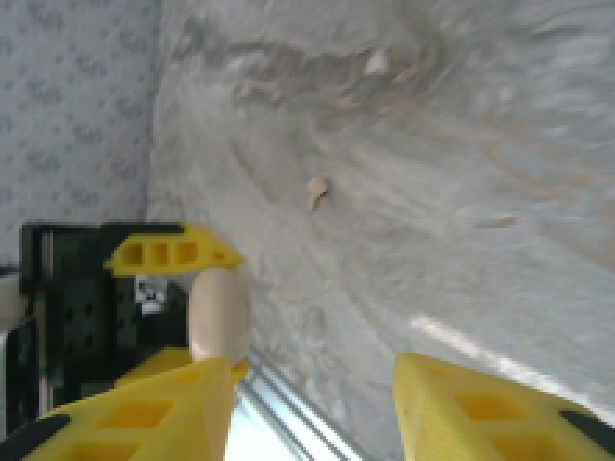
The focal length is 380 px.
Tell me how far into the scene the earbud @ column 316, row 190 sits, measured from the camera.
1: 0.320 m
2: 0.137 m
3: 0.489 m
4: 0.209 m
1
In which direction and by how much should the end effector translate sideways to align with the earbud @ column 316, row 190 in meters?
right: 0.006 m
